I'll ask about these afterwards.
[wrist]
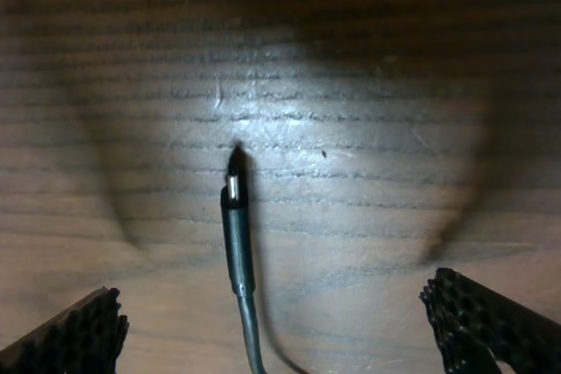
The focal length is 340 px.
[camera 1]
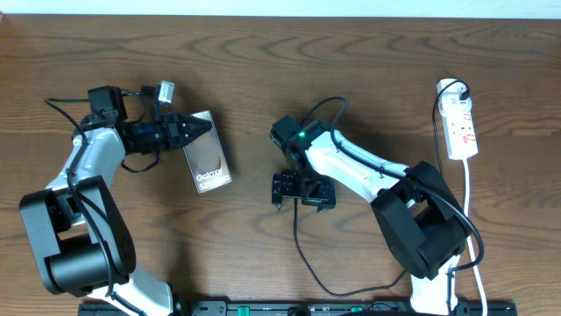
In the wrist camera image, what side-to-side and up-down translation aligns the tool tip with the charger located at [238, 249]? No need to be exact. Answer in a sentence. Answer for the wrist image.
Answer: In the plane normal to the approach direction, the tool must move to align with the charger located at [238, 249] by 0 inches left and 1 inch up.
